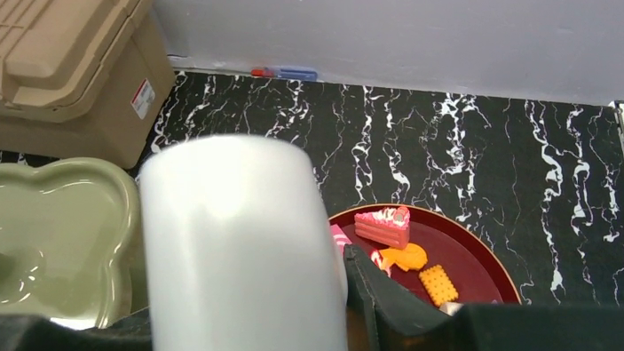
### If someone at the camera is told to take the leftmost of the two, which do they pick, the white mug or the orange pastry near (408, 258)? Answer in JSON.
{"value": "the white mug"}

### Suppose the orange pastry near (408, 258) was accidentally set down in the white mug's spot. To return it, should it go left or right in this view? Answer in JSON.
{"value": "right"}

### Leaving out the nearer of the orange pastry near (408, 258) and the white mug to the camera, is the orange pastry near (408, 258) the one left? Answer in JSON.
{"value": "yes"}

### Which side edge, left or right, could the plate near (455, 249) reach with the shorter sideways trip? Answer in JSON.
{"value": "right"}

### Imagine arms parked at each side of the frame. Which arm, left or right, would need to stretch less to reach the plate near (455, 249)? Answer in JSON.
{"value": "right"}

